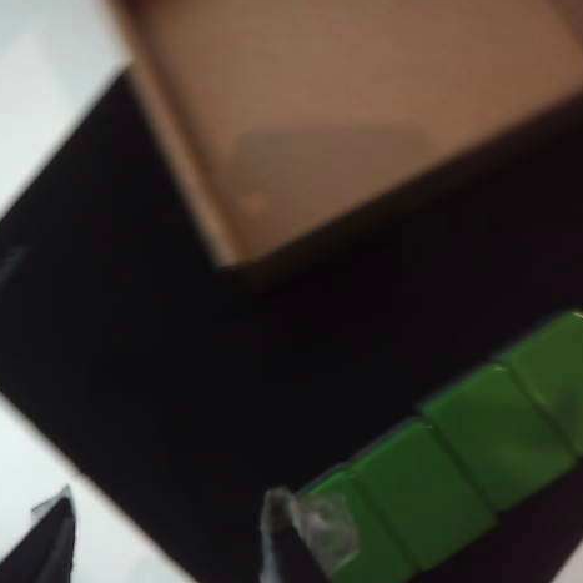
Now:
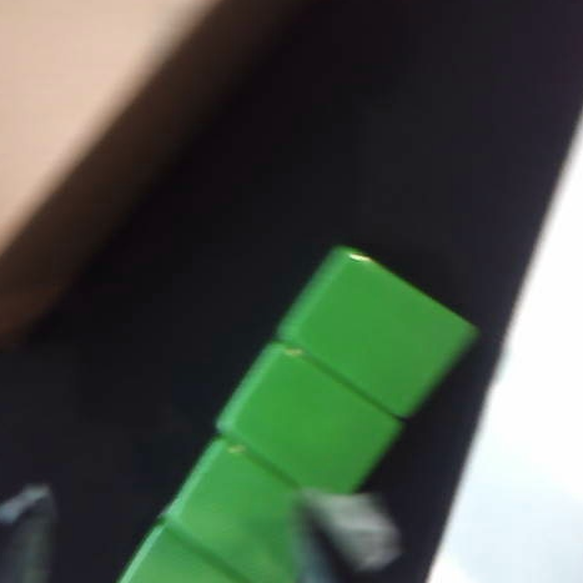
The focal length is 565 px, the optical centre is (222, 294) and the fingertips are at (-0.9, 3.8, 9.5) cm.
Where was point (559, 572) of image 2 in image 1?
out of view
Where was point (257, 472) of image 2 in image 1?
[440, 455]
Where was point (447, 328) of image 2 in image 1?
out of view
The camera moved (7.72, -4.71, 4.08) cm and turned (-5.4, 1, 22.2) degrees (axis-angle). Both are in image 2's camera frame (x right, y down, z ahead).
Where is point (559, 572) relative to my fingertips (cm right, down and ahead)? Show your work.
Same point in image 1: out of view, so can't triangulate
Depth by eye ~ 17.5 cm
Right of the camera = (x - centre x) * depth / focal length = (559 - 222) * 17.5 / 565 = 10.4 cm
Down from the camera = (y - centre y) * depth / focal length = (572 - 294) * 17.5 / 565 = 8.6 cm
From the fingertips = (right, down, depth) - fingertips = (10.4, 8.6, 17.5) - (-0.9, 3.8, 9.5) = (11.3, 4.8, 8.0) cm
Between the fingers? no
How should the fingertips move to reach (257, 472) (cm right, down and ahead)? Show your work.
Same point in image 1: (440, 455)
Lens distortion: small
Corrected for the turn = (440, 455) rotated by (5.4, -1, -22.2) degrees = (459, 310)
Shift in x = 459 - 257 = 202 px
Pixels from centre = 459 - 222 = 237 px
Depth = (focal length * move right - pixels from centre * move ahead) / shift = (565 * 7.72 - 237 * 4.08) / 202 = (4361.8 - 966.96) / 202 = 3394.84 / 202 = 16.8 cm
Right of the camera = (x - centre x) * depth / focal length = (257 - 222) * 16.8 / 565 = 1.0 cm
Down from the camera = (y - centre y) * depth / focal length = (472 - 294) * 16.8 / 565 = 5.3 cm
From the fingertips = (right, down, depth) - fingertips = (1.0, 5.3, 16.8) - (-0.9, 3.8, 9.5) = (1.9, 1.5, 7.3) cm
Between the fingers? no
